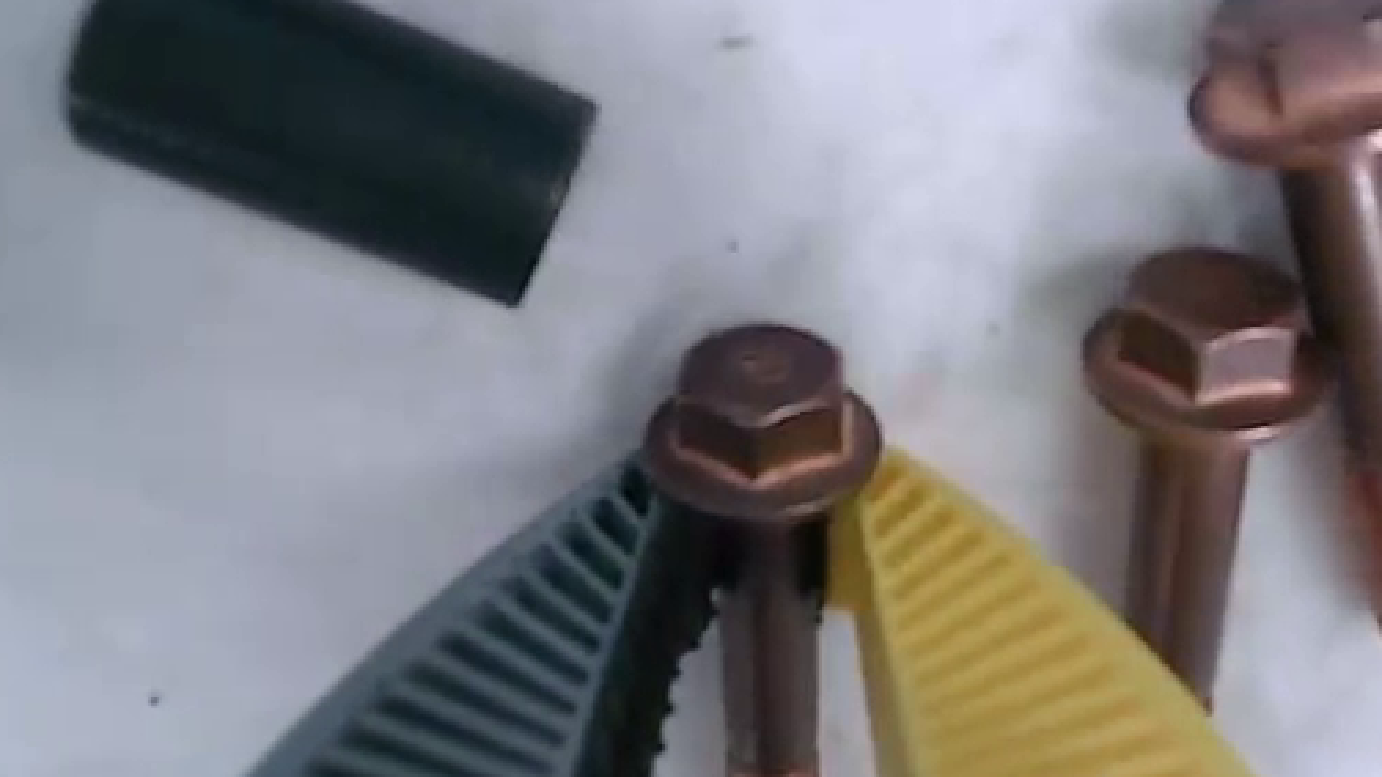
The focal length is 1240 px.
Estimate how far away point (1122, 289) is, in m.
0.126
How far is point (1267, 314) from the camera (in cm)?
11.7
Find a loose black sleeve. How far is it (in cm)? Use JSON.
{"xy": [328, 119], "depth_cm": 10.6}
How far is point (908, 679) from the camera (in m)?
0.095
